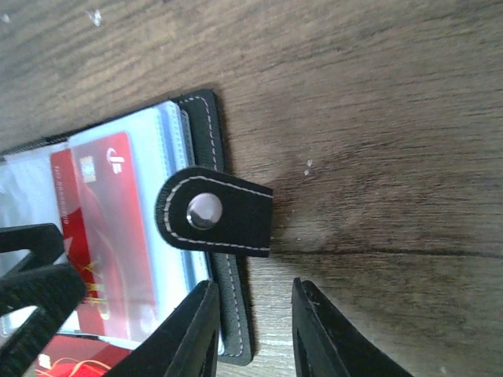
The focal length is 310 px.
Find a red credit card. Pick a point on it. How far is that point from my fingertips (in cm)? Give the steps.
Where the fingertips would meet: at (255, 299), depth: about 9.5 cm
Red credit card: at (100, 211), depth: about 12.8 cm
Forward = object depth - fingertip depth = 12.8 - 9.5 = 3.3 cm
Right of the fingertips: about -6.4 cm
Down from the fingertips: about -2.5 cm
Distance = sqrt(forward^2 + right^2 + down^2) = sqrt(3.3^2 + (-6.4)^2 + (-2.5)^2) = 7.6 cm
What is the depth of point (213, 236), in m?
0.083
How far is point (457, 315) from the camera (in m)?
0.086
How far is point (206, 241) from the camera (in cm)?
8.1
